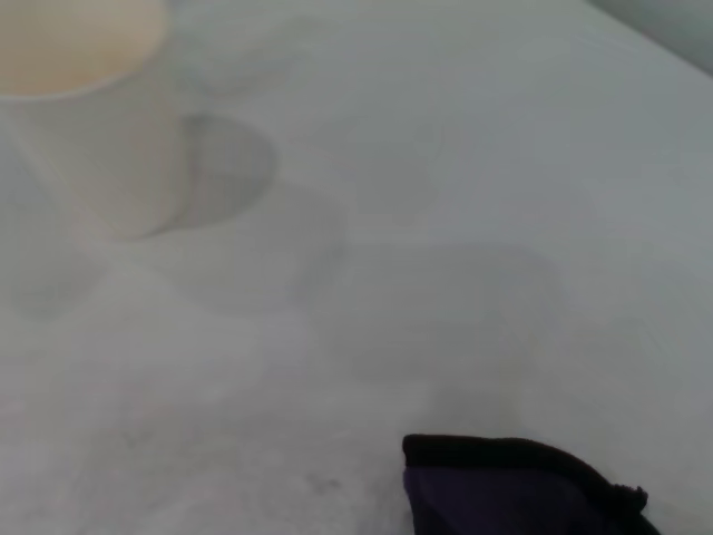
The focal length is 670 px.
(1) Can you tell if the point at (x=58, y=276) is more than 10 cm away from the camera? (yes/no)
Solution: Yes
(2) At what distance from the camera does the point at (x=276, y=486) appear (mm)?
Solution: 218 mm
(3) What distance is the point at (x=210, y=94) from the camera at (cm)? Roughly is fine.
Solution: 33 cm
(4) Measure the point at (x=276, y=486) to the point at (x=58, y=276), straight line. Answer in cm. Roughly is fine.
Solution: 13 cm
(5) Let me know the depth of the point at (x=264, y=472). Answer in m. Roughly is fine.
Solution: 0.22 m
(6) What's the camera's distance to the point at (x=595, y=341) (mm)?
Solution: 245 mm
